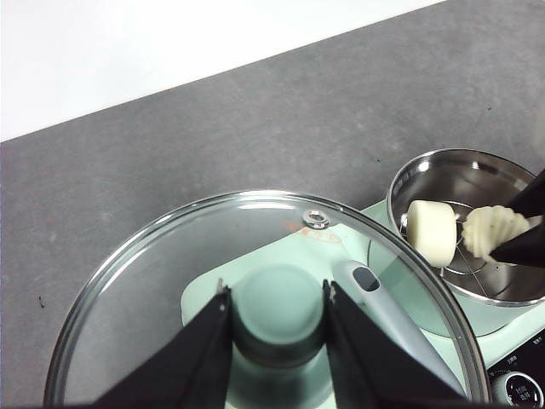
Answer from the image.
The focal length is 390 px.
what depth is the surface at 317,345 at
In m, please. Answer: about 0.107 m
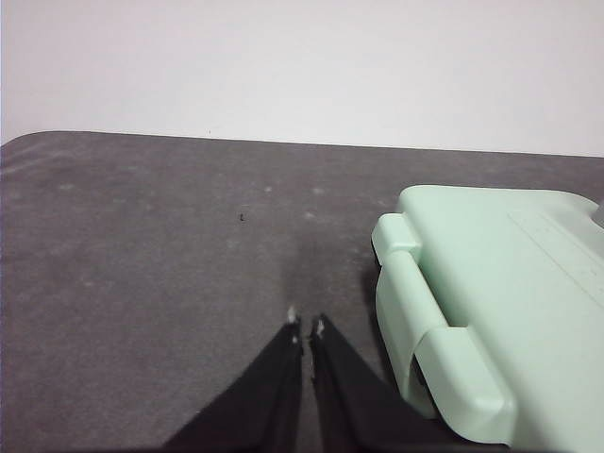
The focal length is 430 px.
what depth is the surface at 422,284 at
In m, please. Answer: about 0.255 m
